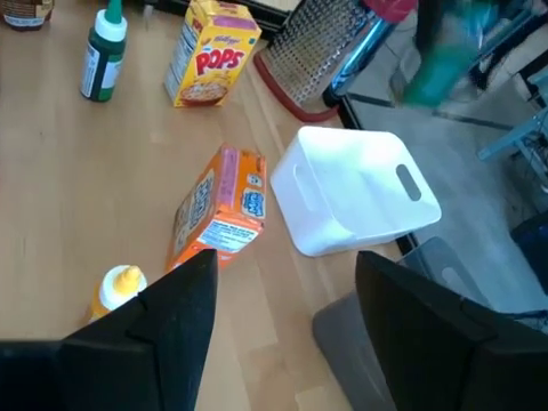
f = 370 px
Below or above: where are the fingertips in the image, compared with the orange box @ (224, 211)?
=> below
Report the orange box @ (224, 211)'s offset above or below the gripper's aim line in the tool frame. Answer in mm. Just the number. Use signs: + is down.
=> 42
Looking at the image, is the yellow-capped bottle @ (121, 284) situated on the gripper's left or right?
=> left
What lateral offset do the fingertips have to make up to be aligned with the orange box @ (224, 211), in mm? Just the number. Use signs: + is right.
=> -34
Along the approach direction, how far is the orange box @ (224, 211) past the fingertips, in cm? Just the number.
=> 14.8
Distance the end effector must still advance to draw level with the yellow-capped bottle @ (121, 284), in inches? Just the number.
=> 3.8
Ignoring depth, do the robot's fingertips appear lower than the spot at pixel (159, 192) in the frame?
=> yes
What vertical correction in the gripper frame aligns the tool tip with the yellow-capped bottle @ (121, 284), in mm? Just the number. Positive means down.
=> 69
